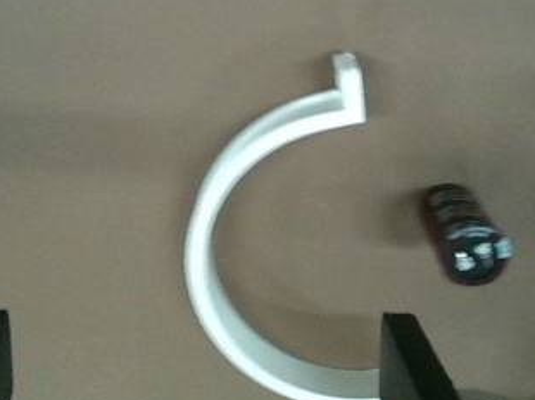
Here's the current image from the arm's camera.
(1) To grasp the capacitor at (463, 231), what opening width is needed? If something is missing from the image, reply n/a.
Solution: Around 27 mm
(2) Point to the white curved clamp. If something is missing from the image, reply n/a.
Solution: (206, 275)
